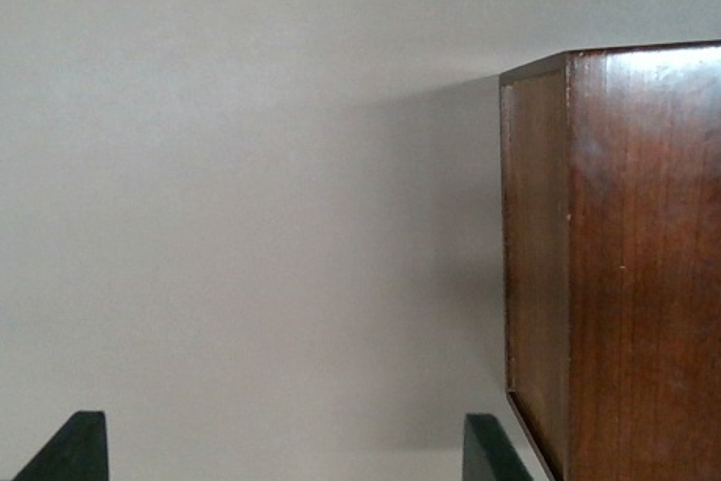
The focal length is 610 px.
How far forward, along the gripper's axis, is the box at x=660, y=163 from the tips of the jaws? 10.1 inches
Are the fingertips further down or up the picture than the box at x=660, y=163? down
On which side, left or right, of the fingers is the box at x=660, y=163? right
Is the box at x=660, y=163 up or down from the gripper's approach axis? up
